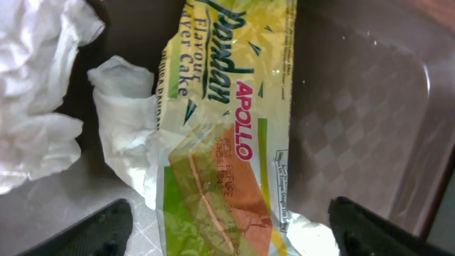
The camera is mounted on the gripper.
Give the horizontal offset in the image from the fingertips to the white tissue @ x=47, y=27.
(1) 0.054 meters to the right
(2) 0.054 meters to the left

2

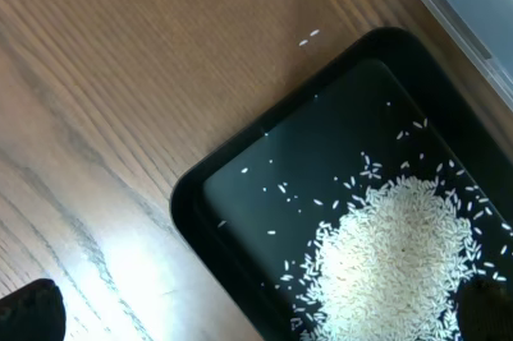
Give the horizontal offset in the image from the fingertips to the black tray @ x=384, y=88.
(1) 0.088 meters to the left
(2) 0.088 meters to the right

2

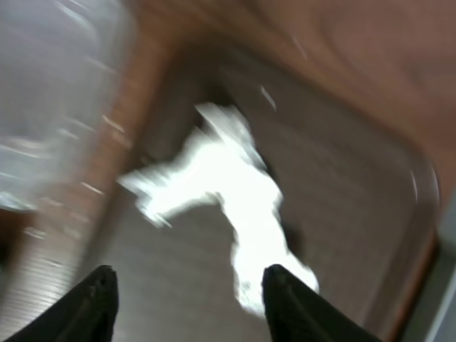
Give the horizontal offset in the image from the fingertips to the brown tray @ x=357, y=180.
(1) 0.163 meters to the right
(2) 0.163 meters to the left

1

